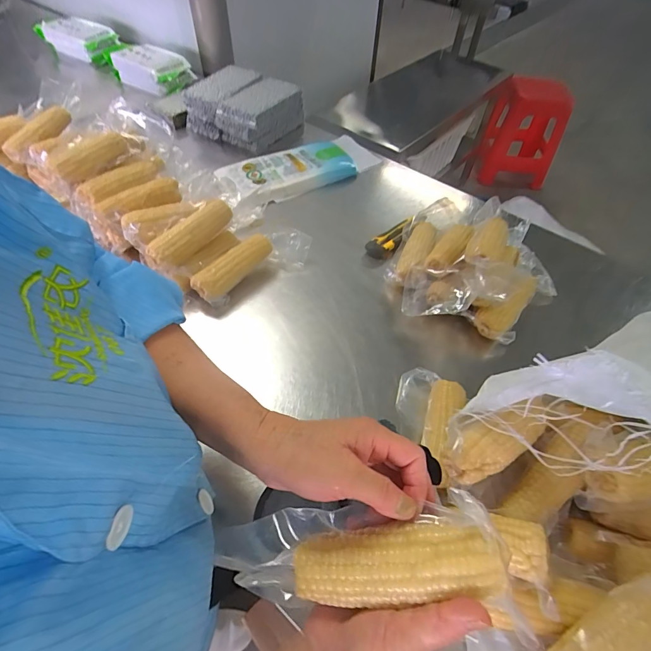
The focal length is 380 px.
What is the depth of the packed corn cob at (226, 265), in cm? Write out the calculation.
Opposite edges: (197, 294), (271, 242)
Actual span ~ 14.9 cm
Span in pixels = sqrt((271 - 197)**2 + (294 - 242)**2) = 90 px
Distance from the camera = focal length * actual span / span in pixels = 380 * 14.9 / 90 = 62.9 cm
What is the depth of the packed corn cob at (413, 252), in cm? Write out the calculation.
Opposite edges: (430, 223), (400, 282)
Actual span ~ 11.6 cm
Span in pixels = sqrt((430 - 400)**2 + (282 - 223)**2) = 66 px
Distance from the camera = focal length * actual span / span in pixels = 380 * 11.6 / 66 = 66.8 cm
